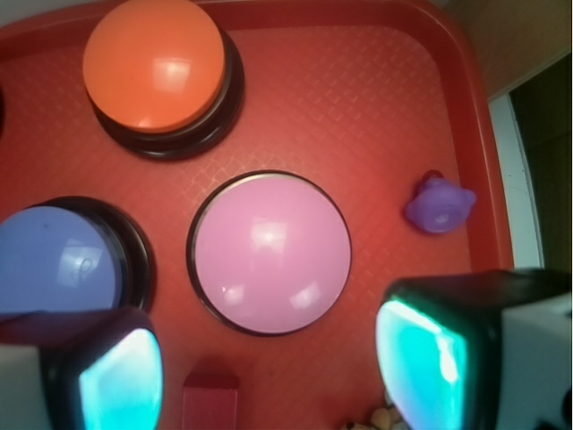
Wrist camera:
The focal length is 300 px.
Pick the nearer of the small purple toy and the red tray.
The small purple toy sits closer.

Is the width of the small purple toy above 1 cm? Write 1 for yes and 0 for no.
1

